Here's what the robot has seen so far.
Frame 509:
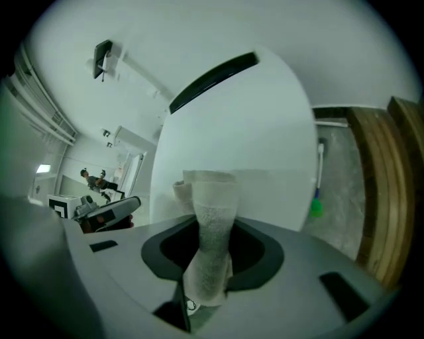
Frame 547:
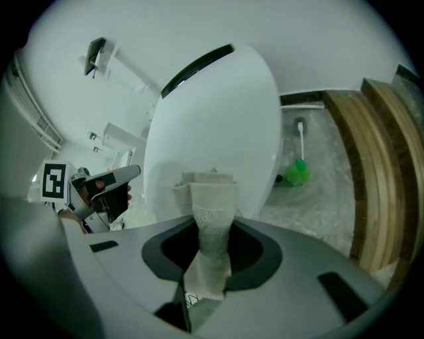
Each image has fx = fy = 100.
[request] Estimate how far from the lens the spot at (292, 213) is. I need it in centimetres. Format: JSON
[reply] {"estimate_cm": 38.0}
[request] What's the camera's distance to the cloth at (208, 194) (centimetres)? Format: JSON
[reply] {"estimate_cm": 8.2}
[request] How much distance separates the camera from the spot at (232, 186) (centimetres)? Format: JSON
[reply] {"estimate_cm": 8.5}
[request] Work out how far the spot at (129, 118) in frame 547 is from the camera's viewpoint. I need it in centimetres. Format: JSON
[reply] {"estimate_cm": 83.4}
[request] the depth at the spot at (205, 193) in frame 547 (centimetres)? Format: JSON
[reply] {"estimate_cm": 8.2}
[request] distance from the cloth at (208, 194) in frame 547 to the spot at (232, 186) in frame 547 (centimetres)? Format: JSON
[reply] {"estimate_cm": 2.1}
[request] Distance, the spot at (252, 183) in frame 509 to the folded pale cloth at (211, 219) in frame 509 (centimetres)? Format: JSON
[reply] {"estimate_cm": 5.8}
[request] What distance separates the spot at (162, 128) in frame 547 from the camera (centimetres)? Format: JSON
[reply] {"estimate_cm": 25.5}
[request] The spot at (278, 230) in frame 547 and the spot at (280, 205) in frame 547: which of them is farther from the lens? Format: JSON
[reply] {"estimate": "spot at (280, 205) in frame 547"}
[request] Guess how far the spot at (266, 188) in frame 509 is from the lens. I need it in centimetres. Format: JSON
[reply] {"estimate_cm": 9.5}
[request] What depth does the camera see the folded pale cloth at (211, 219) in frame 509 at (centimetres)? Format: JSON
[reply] {"estimate_cm": 8.1}
